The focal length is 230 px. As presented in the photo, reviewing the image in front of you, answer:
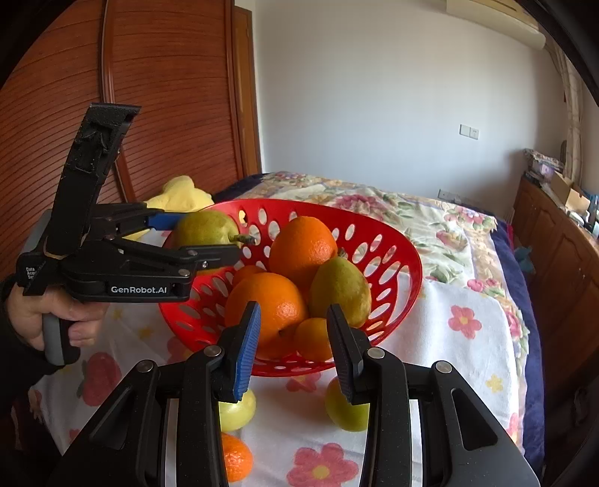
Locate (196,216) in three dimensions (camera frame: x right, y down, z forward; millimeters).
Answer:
(-80, -26, 177)

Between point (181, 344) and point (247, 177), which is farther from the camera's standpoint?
point (247, 177)

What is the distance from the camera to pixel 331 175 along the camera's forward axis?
208.3 centimetres

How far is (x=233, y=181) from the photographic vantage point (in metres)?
1.26

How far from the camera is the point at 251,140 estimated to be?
2.07 meters

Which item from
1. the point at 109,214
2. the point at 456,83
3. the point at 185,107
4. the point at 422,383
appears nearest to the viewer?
the point at 422,383

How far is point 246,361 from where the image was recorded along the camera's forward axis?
80 mm

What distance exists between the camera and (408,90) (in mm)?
1313

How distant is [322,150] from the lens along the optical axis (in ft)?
6.47

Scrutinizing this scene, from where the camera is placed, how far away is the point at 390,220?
96.9 centimetres

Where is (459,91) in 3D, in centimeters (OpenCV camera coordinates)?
(125.6, -118.6, 109.7)

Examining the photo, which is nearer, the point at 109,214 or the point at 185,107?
the point at 109,214

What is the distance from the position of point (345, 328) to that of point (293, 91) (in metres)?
2.20

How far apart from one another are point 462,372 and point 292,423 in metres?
0.18

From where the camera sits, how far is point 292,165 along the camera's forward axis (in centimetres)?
220.5

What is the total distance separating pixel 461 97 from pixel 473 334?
6.149 feet

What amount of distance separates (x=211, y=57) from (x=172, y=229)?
1.12m

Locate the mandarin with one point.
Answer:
[235, 457]
